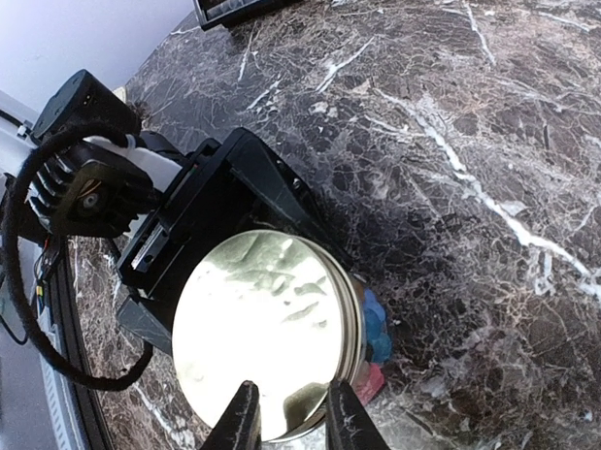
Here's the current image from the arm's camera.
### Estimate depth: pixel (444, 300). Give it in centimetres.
approximately 14.9 centimetres

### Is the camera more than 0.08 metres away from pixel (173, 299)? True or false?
true

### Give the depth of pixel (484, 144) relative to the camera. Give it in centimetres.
approximately 16.5 centimetres

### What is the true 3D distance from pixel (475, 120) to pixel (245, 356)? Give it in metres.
approximately 0.176 metres

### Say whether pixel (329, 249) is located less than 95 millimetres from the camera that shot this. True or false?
false

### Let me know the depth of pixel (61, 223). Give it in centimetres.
approximately 10.6 centimetres

